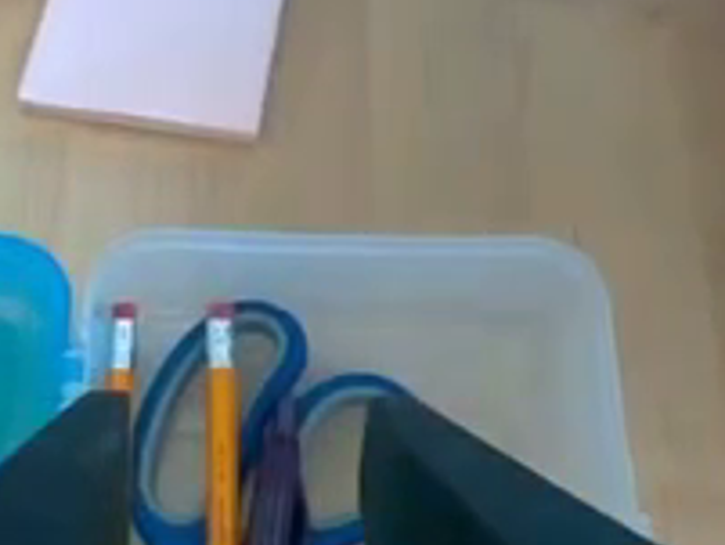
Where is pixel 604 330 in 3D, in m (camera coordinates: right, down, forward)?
(0.058, 0.014, 0.307)

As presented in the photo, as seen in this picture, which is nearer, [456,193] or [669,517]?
[669,517]

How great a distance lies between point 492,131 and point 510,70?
0.99 inches

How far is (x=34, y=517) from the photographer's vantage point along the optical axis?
0.249ft

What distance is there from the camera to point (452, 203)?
0.359 meters

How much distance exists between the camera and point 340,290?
31.9 centimetres

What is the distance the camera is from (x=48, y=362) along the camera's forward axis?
311mm

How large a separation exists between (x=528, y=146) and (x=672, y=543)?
0.123m

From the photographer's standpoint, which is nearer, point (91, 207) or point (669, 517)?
point (669, 517)

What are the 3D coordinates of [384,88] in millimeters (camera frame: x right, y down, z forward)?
(5, -58, 376)

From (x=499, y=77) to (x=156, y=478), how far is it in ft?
0.557

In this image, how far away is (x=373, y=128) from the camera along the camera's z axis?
369 mm

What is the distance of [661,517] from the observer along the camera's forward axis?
0.321 m

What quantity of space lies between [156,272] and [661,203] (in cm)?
15.3

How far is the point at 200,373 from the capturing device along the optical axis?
31.6 centimetres

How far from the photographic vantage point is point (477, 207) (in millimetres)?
359

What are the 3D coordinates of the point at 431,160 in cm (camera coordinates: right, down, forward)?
(1.9, -3.4, 36.5)

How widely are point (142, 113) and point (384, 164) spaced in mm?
76

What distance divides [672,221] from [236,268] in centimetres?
13.3

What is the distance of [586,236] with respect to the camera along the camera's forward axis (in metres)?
0.358
